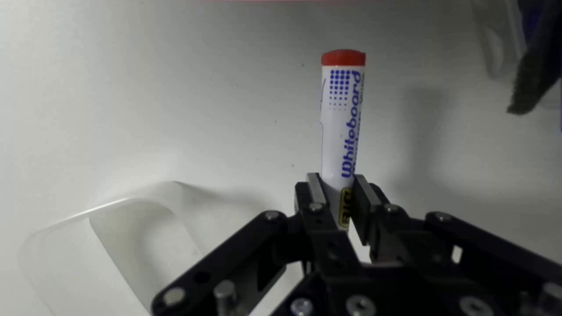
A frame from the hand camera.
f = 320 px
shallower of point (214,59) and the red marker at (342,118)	the red marker at (342,118)
